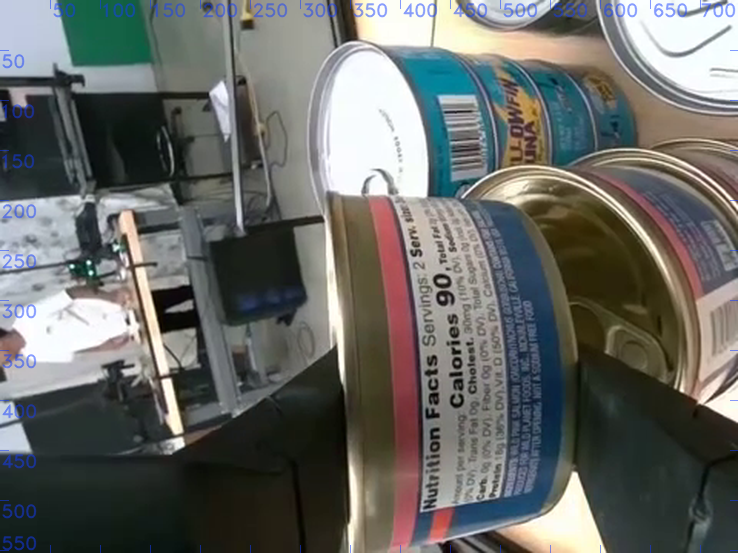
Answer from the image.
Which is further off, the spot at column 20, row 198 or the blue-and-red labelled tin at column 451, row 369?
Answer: the spot at column 20, row 198
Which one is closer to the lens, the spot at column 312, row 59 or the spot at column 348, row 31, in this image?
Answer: the spot at column 348, row 31
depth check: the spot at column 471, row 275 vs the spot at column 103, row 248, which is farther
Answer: the spot at column 103, row 248
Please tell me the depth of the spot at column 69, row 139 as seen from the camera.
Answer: 9ft
